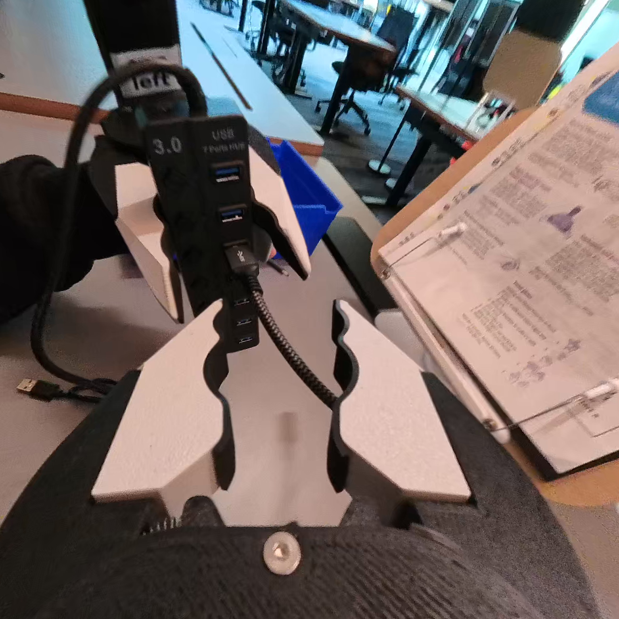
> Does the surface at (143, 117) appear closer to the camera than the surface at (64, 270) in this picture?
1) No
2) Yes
2
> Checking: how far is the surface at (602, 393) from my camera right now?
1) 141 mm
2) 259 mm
2
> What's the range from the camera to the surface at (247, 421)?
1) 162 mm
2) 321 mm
2
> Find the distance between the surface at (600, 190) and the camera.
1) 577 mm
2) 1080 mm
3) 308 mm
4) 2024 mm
3
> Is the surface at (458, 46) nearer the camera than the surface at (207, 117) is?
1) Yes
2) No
2
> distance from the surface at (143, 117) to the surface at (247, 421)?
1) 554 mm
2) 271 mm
2
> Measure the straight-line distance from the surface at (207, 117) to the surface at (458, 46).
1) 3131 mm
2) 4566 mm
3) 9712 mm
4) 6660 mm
1
